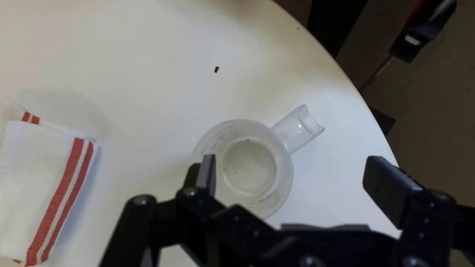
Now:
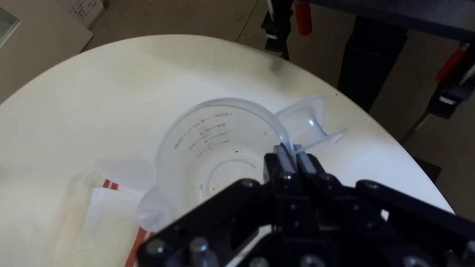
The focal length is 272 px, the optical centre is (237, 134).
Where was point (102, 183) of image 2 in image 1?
[22, 115]
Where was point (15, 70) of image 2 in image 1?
out of view
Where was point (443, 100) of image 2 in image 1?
[408, 40]
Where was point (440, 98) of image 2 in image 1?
[406, 37]
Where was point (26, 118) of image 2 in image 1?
out of view
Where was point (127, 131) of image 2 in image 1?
[54, 57]
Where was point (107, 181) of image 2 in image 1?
[26, 114]
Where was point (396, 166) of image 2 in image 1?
[350, 113]
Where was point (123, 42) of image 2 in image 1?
out of view
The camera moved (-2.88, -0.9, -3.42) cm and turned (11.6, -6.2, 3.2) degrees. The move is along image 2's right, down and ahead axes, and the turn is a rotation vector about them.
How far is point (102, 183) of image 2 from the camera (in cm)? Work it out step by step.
Match in image 1: (22, 115)
Lens distortion: small
With the camera's turn undone = (22, 115) rotated by (-11.6, 6.2, -3.2) degrees = (65, 180)
Shift in x = 65 - 102 = -37 px
Pixels from centre = 65 - 237 = -172 px
Depth = (focal length × move right - pixels from centre × move ahead) / shift = (272 × (-2.88) - (-172) × (-3.42)) / (-37) = (-783.36 - 588.24) / (-37) = -1371.6 / (-37) = 37.1 cm
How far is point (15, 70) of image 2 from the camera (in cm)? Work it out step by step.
Match in image 1: out of view, so can't triangulate
Depth ≈ 130.3 cm
